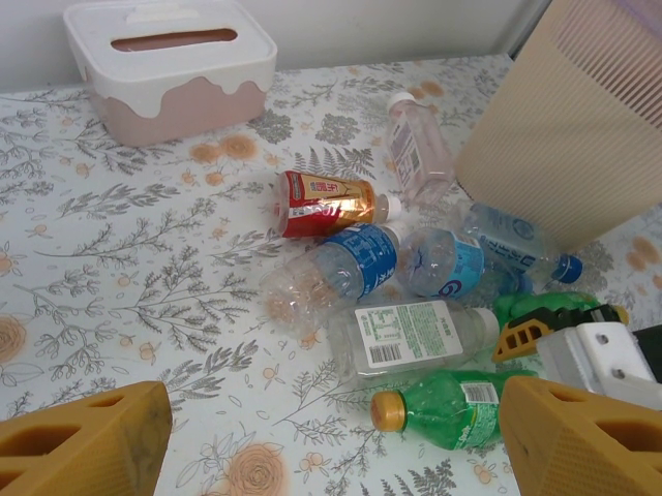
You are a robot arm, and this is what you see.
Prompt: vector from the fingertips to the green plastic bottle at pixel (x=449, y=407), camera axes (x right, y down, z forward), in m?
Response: (0.093, 0.088, 0.219)

